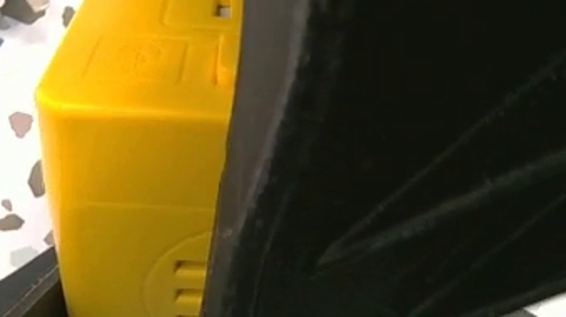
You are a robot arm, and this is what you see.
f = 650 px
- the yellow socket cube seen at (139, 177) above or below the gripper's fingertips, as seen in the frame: above
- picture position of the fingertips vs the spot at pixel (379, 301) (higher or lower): higher
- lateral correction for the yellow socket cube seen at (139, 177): left
